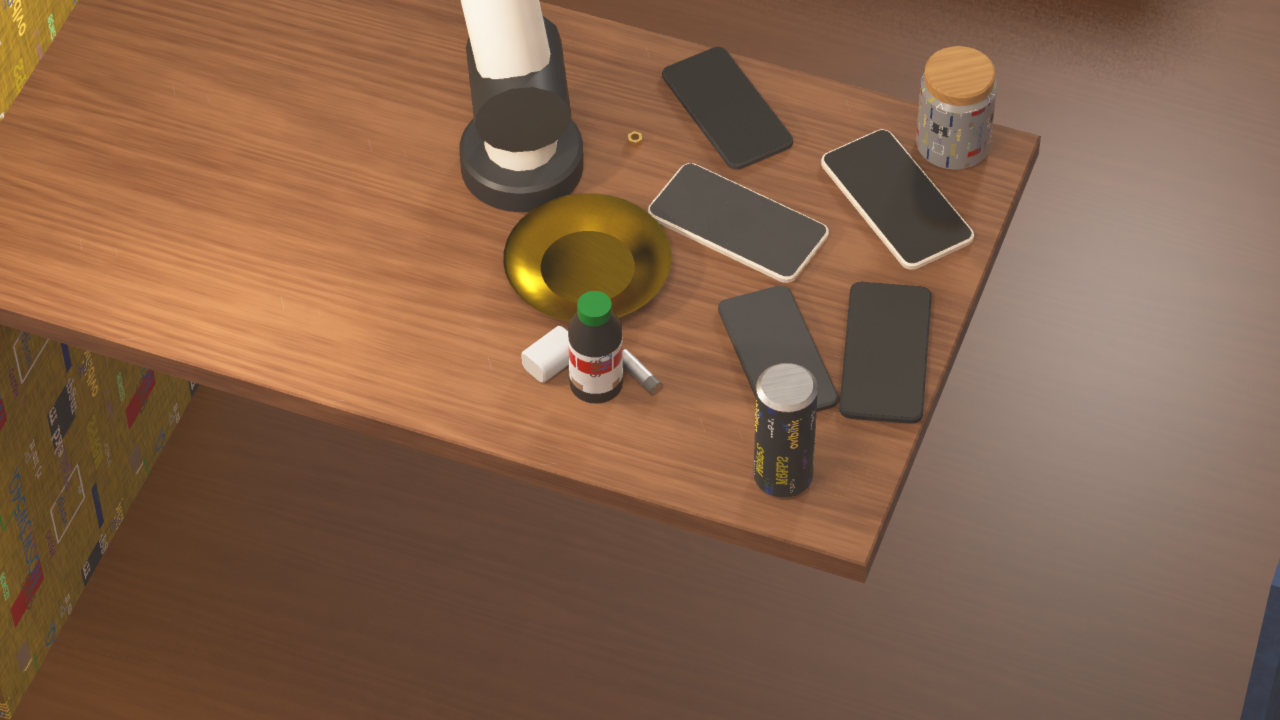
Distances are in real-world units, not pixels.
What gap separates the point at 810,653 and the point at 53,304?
1.049 metres

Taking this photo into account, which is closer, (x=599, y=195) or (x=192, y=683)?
(x=599, y=195)

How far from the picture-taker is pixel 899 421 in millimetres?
3283

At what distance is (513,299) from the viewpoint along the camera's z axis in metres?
3.377

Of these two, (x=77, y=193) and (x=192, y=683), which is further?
(x=192, y=683)

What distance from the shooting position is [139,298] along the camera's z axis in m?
3.381

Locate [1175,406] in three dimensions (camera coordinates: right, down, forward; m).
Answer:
(0.621, 0.054, 4.239)

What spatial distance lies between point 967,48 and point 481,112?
46.5cm

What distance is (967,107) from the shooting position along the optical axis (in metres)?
3.402

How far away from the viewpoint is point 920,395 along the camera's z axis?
3295 mm

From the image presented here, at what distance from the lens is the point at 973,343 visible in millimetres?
4298

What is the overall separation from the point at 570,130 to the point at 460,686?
0.805 meters

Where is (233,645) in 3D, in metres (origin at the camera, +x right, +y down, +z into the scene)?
(-0.450, 0.316, 4.041)

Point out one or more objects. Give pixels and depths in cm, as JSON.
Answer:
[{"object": "phone", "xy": [885, 352], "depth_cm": 332.6}, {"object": "can", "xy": [785, 430], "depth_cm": 315.3}]

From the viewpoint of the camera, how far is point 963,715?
13.055ft

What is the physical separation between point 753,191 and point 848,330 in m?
0.188

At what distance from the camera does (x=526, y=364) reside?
3316 millimetres

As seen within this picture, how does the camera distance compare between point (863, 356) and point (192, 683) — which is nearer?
point (863, 356)
